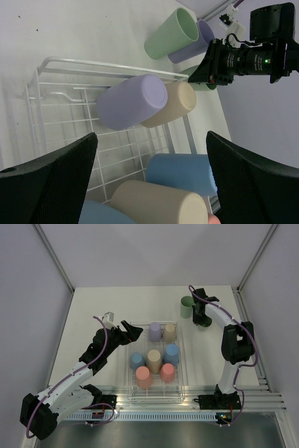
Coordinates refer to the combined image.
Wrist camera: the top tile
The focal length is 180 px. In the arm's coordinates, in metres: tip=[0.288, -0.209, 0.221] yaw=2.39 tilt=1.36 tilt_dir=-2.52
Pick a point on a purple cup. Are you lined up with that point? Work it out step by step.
Purple cup: pixel (200, 38)
Where the gripper would land if it went straight down: (63, 163)
Offset right in the image ≈ 0.242 m
Offset up in the image ≈ 0.324 m
Image right, in the arm's axes = (cos(yaw), sin(yaw)) = (cos(2.39), sin(2.39)) = (-0.731, 0.683)
Image up, in the arm's axes = (-sin(yaw), cos(yaw)) = (-0.683, -0.731)
Move = offset right × image right + offset up × image up = 0.242 × (-0.731, 0.683) + 0.324 × (-0.683, -0.731) = (-0.398, -0.072) m
New position = tip + move = (0.288, -0.209) + (-0.398, -0.072) = (-0.110, -0.281) m
Distance to move = √((-0.398)² + (-0.072)²) = 0.404 m
Lined up (within 0.02 m)? 0.404 ≥ 0.02, so no
